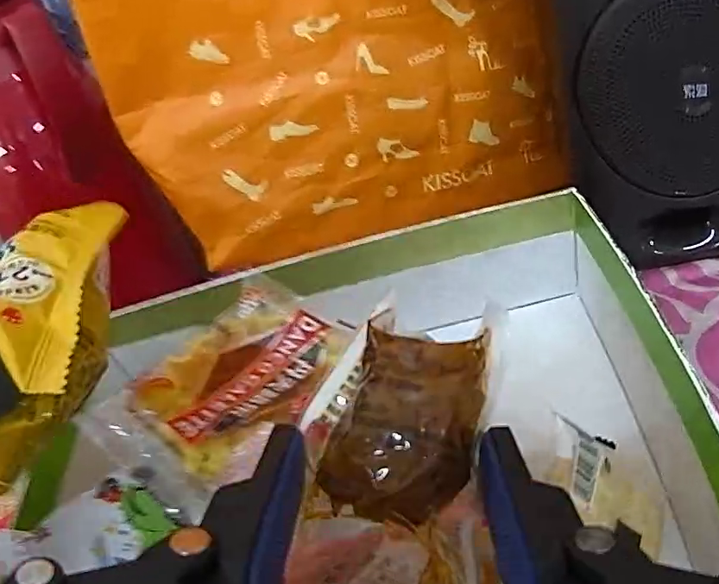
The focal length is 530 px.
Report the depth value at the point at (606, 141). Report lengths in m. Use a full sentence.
Measured from the camera, the point at (606, 141) is 0.224 metres away.

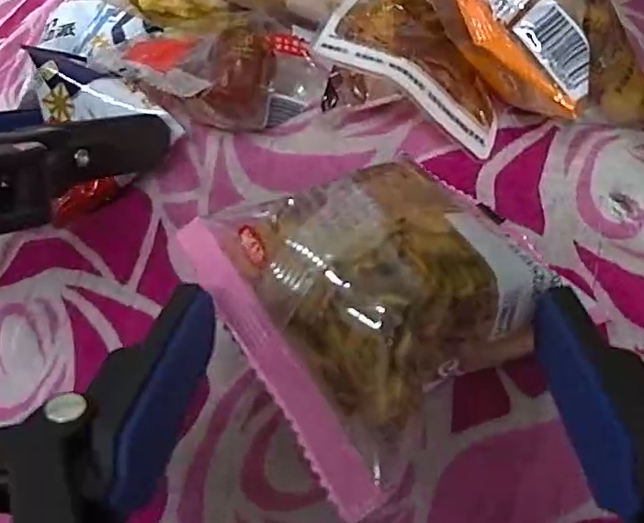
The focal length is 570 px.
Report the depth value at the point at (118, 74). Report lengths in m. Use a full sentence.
Measured from the camera, the point at (118, 74) is 0.178 metres away.

